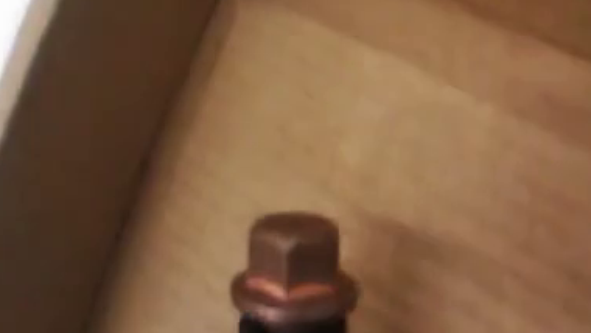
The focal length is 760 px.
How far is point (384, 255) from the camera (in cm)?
14.6
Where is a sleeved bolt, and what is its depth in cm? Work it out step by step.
Position in the image: (293, 265)
Opposite edges: (273, 214), (305, 331)
Span in pixels = sqrt((305 - 273)^2 + (331 - 214)^2) = 121 px
Physical span: about 1.6 cm
Distance = focal length * physical span / span in pixels = 760 * 1.6 / 121 = 10.0 cm
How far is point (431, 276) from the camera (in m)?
0.143
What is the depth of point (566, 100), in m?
0.142
